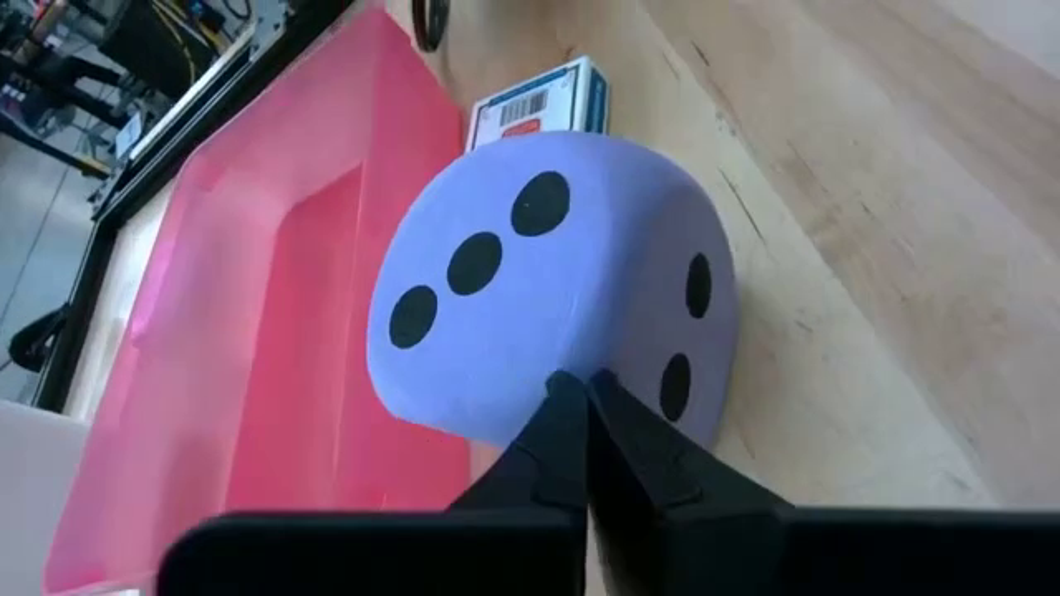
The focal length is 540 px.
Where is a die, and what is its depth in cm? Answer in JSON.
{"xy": [557, 270], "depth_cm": 11.4}
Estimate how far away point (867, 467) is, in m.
0.131
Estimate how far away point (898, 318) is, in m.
0.139
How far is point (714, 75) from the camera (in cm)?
20.0
